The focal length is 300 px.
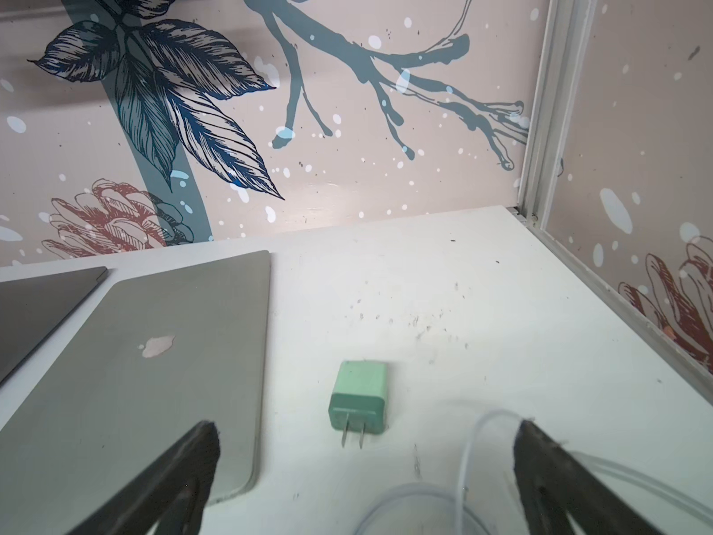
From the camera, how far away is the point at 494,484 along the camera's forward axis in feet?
0.637

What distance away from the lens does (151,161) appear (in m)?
0.500

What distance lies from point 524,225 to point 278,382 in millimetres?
422

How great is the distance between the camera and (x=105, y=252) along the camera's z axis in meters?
0.564

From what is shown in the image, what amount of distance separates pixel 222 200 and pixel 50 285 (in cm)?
26.0

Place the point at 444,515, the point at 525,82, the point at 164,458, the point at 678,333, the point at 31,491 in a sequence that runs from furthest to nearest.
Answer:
the point at 525,82, the point at 678,333, the point at 31,491, the point at 444,515, the point at 164,458

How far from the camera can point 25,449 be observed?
0.234 m

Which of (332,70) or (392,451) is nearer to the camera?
(392,451)

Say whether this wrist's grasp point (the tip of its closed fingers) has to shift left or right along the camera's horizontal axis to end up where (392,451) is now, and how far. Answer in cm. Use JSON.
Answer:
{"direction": "right", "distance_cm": 2.4}

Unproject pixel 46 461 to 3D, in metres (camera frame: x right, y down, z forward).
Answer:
(-0.229, 0.133, 0.224)

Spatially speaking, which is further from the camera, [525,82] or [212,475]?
[525,82]

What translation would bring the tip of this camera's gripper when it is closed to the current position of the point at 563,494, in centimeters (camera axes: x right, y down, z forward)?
(4.7, 0.0, -2.5)

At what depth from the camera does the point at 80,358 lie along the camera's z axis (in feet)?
1.004

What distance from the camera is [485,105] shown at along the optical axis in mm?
490

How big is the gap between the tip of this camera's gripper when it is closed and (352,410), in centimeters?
13.4

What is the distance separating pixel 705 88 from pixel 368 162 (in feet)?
1.293

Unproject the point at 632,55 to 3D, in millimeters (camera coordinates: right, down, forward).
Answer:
(317, -228, 339)

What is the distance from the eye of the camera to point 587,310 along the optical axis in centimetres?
30.7

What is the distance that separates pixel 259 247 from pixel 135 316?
0.186 m

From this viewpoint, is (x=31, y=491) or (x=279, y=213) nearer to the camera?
(x=31, y=491)

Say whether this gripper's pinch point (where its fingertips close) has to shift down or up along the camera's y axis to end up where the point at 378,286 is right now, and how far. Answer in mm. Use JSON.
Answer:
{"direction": "up", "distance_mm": 29}

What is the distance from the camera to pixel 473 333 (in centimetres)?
29.7

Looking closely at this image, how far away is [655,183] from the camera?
0.332m

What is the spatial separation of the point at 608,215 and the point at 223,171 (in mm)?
585

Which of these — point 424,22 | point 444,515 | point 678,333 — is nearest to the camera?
point 444,515

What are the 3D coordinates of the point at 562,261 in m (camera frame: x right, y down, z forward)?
(0.261, -0.007, 0.377)

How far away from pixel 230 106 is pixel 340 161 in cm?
18.8
